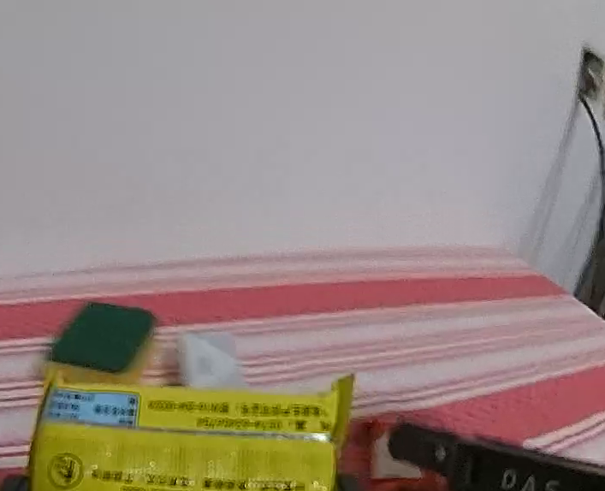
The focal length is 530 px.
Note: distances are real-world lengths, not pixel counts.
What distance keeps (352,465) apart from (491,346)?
0.213 meters

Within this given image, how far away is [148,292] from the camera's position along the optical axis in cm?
41.1

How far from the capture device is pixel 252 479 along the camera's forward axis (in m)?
0.096

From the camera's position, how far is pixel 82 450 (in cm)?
9.4

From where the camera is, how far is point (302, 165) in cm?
48.1

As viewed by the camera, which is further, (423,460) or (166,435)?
(423,460)

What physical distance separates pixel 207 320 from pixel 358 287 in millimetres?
157

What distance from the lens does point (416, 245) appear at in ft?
1.991

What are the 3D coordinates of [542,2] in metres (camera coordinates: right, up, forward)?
(0.305, 0.306, 0.555)

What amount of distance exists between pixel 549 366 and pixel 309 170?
27.8 centimetres

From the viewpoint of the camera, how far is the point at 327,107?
0.469 metres

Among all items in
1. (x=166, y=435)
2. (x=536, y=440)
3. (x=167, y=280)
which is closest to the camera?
(x=166, y=435)

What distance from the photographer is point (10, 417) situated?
25.7 centimetres

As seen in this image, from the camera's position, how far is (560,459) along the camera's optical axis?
0.166 m

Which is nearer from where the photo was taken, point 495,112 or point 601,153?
point 495,112

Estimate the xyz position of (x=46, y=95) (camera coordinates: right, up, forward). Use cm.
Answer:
(-17.6, 11.6, 34.1)

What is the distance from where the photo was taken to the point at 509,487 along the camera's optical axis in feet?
0.556

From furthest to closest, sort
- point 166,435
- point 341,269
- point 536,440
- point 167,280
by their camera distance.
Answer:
point 341,269
point 167,280
point 536,440
point 166,435

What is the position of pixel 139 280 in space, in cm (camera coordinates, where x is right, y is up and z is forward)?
(-13.4, -2.8, 42.5)

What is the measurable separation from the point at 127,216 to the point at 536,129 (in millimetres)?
520

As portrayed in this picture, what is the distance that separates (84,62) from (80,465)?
33.0cm

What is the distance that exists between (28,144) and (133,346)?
0.177 meters

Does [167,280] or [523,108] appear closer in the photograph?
[167,280]
